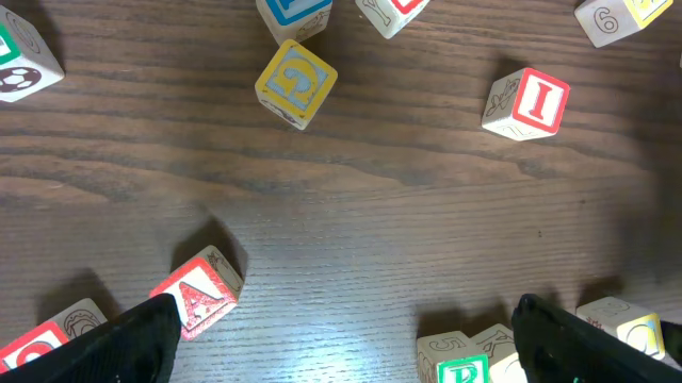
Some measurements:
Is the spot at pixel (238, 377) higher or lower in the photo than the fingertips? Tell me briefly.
The spot at pixel (238, 377) is lower in the photo.
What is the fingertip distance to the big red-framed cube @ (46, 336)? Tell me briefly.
14 cm, roughly.
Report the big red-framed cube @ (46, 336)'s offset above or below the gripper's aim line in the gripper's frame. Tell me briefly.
The gripper should go 5 cm down.
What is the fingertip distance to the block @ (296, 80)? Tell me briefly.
11 cm, roughly.
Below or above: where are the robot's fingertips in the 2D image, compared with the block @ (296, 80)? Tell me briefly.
In the 2D image, the robot's fingertips are below the block @ (296, 80).
